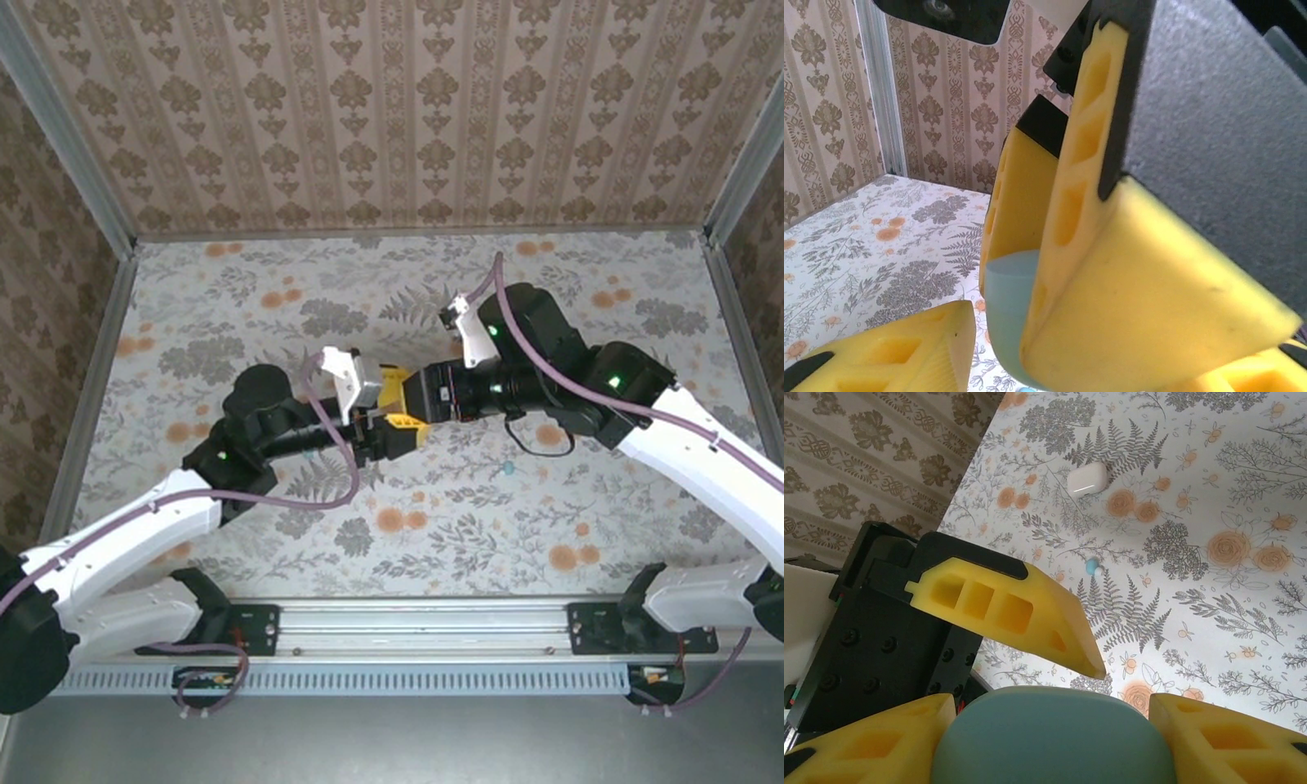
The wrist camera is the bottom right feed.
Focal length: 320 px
Operator: How distant is the pale-blue case at <1054, 739> from the gripper fingertips (centimetres)?
Robot: 2.0 centimetres.
